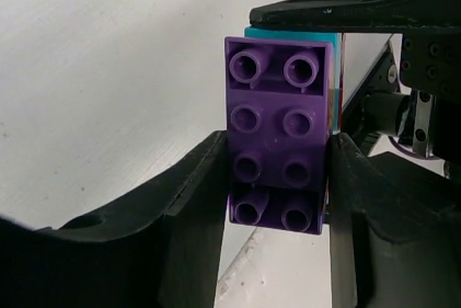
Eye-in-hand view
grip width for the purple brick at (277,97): 3.2cm
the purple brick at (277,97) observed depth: 13.2cm
